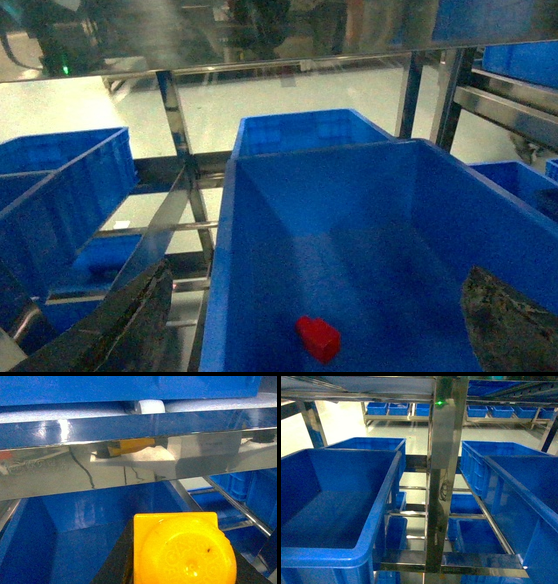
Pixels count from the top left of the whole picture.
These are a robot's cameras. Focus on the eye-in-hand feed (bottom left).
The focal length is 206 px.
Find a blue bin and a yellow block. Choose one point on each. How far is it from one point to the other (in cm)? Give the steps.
Blue bin: at (59, 548), depth ≈ 56.1 cm
Yellow block: at (185, 556), depth ≈ 6.1 cm
Gap in the image plane ≈ 30.5 cm
Depth gap = 56.1 − 6.1 = 50.0 cm
Straight-line distance = √(gap in the image plane² + depth gap²) = √(30.5² + 50.0²) = 58.6 cm
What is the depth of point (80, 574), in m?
0.492
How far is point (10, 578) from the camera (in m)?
0.330
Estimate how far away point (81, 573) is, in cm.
49.3
